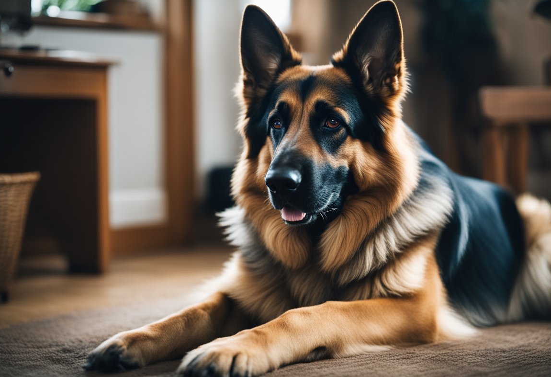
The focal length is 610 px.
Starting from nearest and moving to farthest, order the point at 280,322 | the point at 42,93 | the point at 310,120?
the point at 280,322, the point at 310,120, the point at 42,93

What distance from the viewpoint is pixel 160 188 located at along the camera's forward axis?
4307mm

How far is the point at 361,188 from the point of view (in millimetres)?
2043

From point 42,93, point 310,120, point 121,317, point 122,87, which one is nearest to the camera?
point 310,120

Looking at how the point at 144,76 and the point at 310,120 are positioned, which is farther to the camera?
the point at 144,76

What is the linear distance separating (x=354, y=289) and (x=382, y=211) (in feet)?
0.91

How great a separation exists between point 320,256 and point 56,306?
1.27 m

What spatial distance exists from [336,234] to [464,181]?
2.27 ft

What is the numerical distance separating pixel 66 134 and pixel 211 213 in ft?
5.26

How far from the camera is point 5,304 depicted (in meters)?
2.67

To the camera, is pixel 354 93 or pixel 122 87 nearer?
pixel 354 93

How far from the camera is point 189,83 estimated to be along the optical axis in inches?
171

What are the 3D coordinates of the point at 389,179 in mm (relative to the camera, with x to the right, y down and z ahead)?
(382, -30, 2046)

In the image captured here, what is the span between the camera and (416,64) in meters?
5.80

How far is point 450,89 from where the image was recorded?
18.5ft

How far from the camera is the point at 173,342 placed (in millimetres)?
1847

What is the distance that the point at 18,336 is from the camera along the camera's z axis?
2148mm

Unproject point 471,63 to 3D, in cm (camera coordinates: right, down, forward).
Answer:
(177, -113, 552)

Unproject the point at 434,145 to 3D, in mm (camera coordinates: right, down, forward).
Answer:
(1556, -422, 5974)

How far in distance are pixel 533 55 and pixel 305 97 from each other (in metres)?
4.53

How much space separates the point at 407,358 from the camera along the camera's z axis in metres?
1.85

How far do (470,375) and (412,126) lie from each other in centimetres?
455

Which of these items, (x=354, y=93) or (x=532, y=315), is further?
(x=532, y=315)
